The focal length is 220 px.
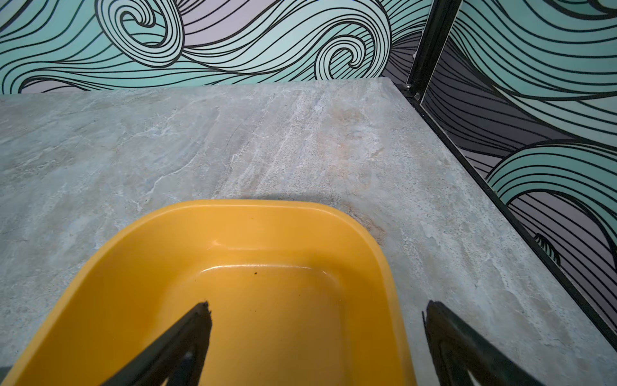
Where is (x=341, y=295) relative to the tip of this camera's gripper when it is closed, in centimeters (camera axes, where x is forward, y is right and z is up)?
(7.4, 2.0, -2.6)

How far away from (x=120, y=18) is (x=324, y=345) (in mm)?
485

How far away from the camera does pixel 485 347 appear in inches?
2.62

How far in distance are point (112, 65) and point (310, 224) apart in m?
0.445

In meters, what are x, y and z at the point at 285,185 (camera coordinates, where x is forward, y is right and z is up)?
(0.243, -0.036, 0.005)

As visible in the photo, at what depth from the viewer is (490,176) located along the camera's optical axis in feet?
1.059

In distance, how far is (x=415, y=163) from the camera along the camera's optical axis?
274mm

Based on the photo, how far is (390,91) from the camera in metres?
0.391

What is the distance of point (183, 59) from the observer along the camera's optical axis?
368 millimetres

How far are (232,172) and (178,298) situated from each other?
13.3 centimetres

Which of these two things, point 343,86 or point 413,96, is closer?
point 343,86

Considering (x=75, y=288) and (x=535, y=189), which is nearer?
(x=75, y=288)

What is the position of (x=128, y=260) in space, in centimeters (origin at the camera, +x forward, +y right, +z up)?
(12.2, -10.7, -3.7)

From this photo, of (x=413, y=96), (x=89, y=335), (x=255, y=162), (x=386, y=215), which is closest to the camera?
(x=89, y=335)

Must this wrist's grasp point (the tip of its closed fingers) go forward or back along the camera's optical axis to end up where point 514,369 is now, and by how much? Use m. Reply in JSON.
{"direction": "back", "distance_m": 0.034}

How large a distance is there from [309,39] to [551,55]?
325mm

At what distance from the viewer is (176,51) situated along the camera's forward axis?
14.16 inches

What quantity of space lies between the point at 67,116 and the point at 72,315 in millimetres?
350

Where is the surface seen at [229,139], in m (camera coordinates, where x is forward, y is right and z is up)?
(0.290, -0.118, 0.063)

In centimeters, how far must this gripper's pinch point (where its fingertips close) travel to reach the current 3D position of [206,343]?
4.8

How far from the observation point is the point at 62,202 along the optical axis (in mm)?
217

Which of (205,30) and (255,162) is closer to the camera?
(255,162)

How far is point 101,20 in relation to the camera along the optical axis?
1.052 feet

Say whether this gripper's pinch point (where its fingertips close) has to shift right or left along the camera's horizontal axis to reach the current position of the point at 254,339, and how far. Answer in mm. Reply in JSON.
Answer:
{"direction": "left", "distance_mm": 43}

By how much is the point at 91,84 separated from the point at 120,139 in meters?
0.183

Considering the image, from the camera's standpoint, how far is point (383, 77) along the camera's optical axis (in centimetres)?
44.5

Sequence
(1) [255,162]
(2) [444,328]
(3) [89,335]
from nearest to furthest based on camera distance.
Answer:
(2) [444,328] → (3) [89,335] → (1) [255,162]
